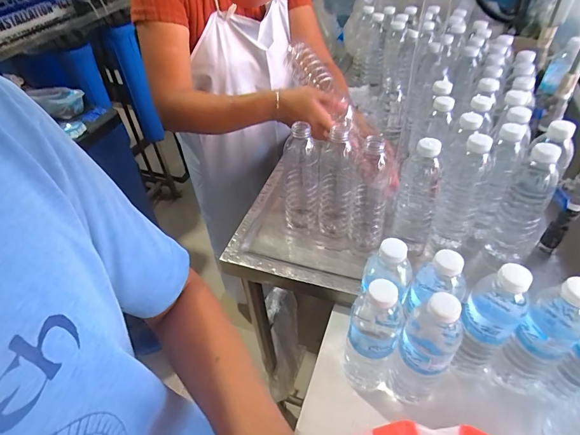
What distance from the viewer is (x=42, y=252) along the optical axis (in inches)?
7.86

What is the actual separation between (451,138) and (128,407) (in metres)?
0.585

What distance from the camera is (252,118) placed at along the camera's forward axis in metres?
0.655

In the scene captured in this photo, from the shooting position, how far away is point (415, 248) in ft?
2.055

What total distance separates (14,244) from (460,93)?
3.019 feet

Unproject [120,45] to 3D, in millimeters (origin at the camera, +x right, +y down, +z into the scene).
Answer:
(-652, -662, 1379)

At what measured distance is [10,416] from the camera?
6.66 inches

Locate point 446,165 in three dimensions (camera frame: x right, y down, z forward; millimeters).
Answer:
(251, -83, 574)

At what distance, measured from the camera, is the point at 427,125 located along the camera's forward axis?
0.703 m

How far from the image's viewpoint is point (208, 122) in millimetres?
702

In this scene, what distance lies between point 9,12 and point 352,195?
1248 millimetres

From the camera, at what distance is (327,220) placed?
68.9cm

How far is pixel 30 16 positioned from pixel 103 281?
1.332 m

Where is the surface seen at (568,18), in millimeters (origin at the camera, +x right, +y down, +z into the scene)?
(827, -591, 1063)

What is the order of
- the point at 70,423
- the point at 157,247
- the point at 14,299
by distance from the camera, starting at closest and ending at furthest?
the point at 14,299 < the point at 70,423 < the point at 157,247

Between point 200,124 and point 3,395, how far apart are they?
2.010ft

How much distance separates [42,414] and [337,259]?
19.95 inches

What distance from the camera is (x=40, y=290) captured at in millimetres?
190

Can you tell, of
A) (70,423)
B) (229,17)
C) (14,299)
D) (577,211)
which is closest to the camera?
(14,299)

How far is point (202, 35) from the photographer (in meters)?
0.704

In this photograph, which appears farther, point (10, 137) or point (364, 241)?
point (364, 241)

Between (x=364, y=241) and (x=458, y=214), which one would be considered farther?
(x=364, y=241)
